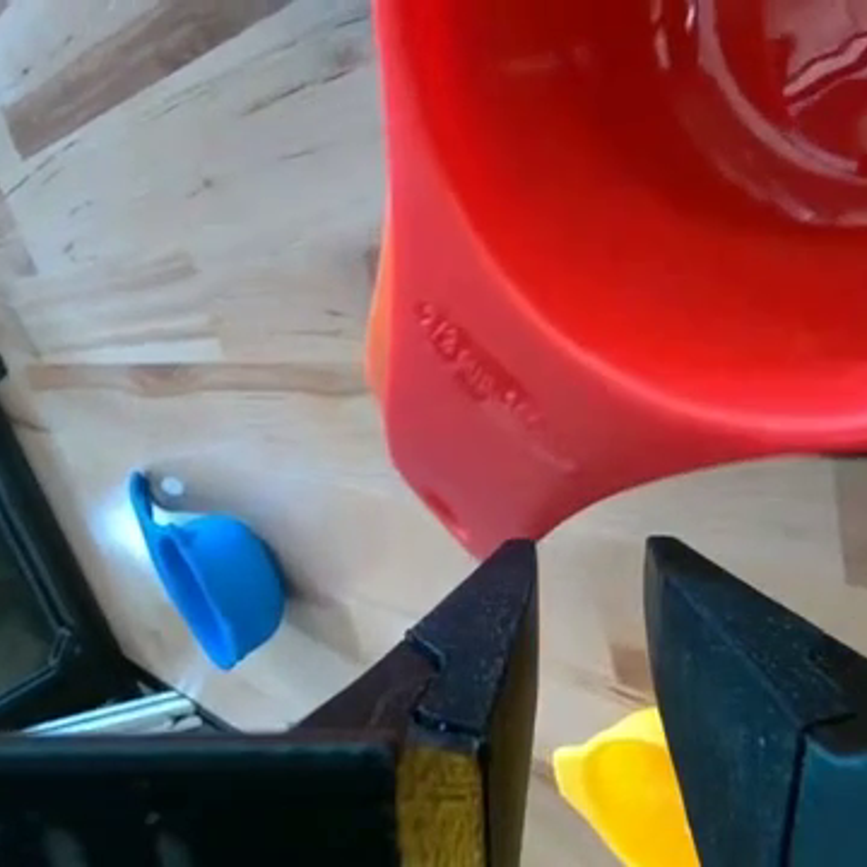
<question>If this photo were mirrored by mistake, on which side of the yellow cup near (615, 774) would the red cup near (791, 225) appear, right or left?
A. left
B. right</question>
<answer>A.</answer>
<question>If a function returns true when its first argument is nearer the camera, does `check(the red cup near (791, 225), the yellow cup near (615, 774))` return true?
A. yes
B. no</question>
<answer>A.</answer>
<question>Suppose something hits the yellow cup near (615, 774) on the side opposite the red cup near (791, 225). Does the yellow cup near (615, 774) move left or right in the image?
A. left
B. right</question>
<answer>B.</answer>
